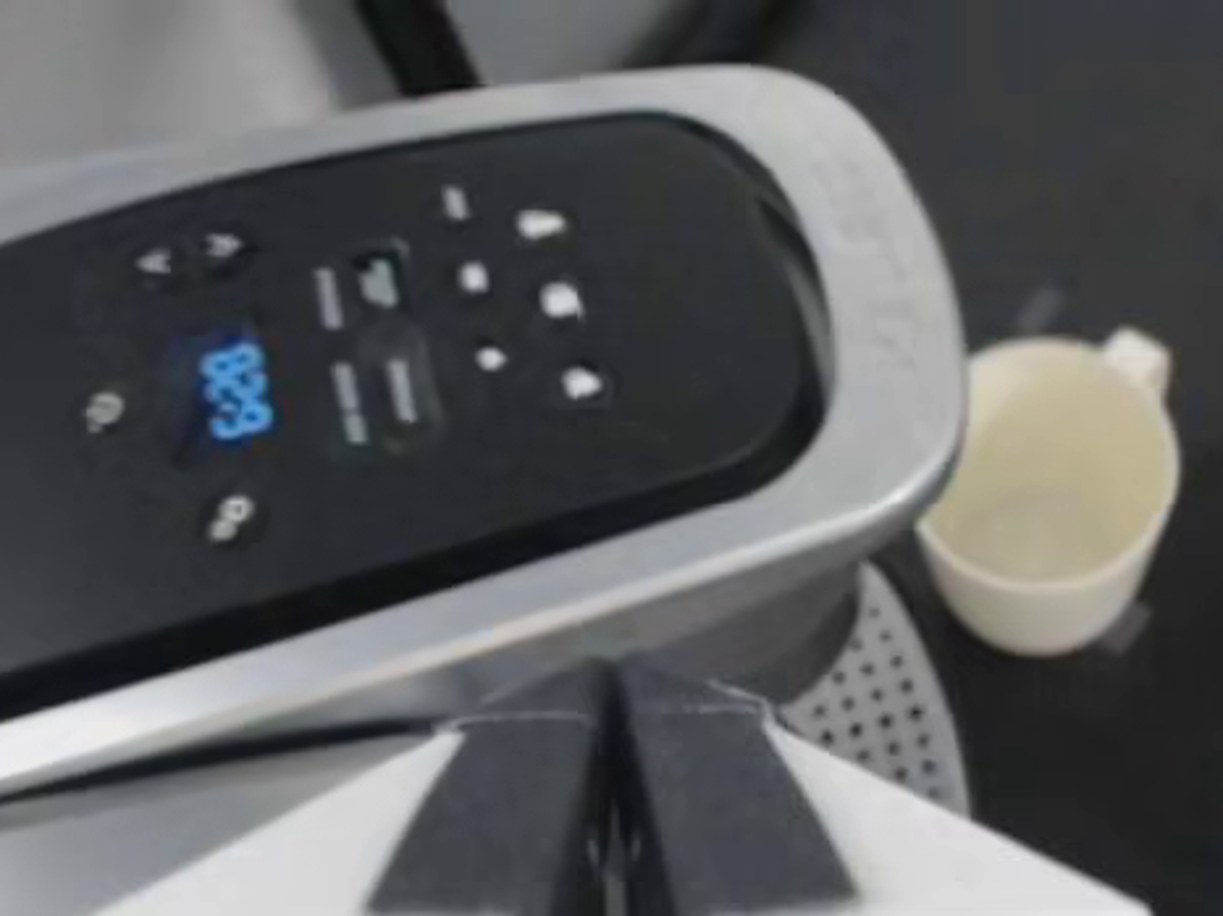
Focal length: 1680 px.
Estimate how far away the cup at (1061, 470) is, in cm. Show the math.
Real span ≈ 10.1 cm
Opposite edges: (1002, 649), (1102, 348)
Span in the image = √((1102 - 1002)² + (649 - 348)²) = 317 px
Depth = focal length · real span / span in the image = 1680 · 10.1 / 317 = 53.5 cm
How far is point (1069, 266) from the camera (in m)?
0.583
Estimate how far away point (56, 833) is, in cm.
26.1
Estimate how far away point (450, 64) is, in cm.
51.0
